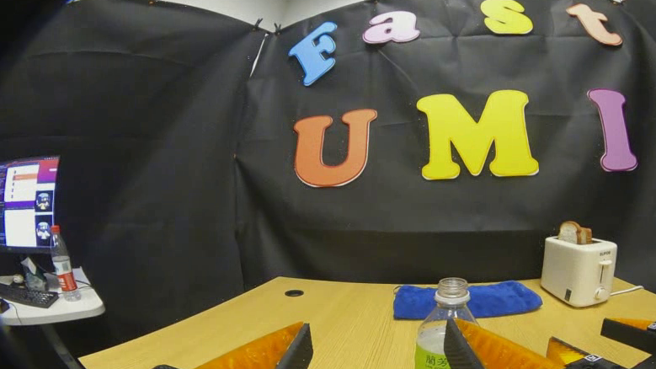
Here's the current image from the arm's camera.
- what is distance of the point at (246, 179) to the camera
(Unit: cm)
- Around 95.7 centimetres.
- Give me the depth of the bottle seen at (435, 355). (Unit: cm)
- Its depth is about 15.2 centimetres.
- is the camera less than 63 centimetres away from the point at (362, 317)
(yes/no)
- yes
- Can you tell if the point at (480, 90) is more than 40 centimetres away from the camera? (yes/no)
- yes
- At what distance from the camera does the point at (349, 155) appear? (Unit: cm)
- Roughly 80.4 centimetres.
